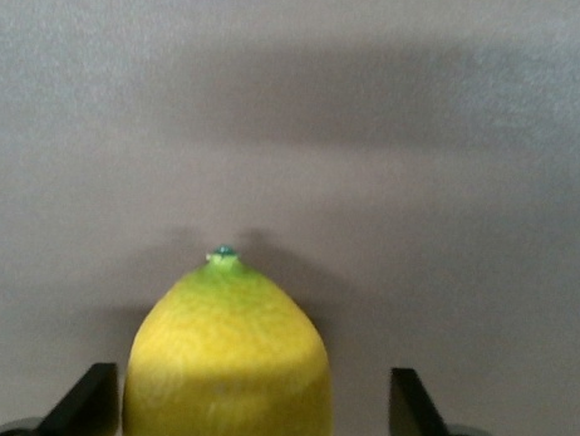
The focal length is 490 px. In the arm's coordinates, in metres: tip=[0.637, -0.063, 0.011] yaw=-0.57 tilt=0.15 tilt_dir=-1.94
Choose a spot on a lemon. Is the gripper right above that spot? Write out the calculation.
Lemon: pixel (226, 403)
Where the gripper would land: (254, 393)
Gap right in the picture: about -0.005 m
Gap up in the picture: about 0.024 m (measured parallel to the ground, though from here the point appears below the landing spot)
Picture right, in the arm's axes = (cos(yaw), sin(yaw)) = (cos(-0.57), sin(-0.57)) = (0.842, -0.540)
Picture up, in the arm's axes = (-sin(yaw), cos(yaw)) = (0.540, 0.842)
Move = gap right * picture right + gap up * picture up = -0.005 * (0.842, -0.540) + 0.024 * (0.540, 0.842) = (0.009, 0.023) m
New position = tip + move = (0.637, -0.063) + (0.009, 0.023) = (0.646, -0.040) m
Distance to move = sqrt(0.009^2 + 0.023^2) = 0.025 m
Lined up (within 0.02 m)? 0.025 >= 0.02, so no
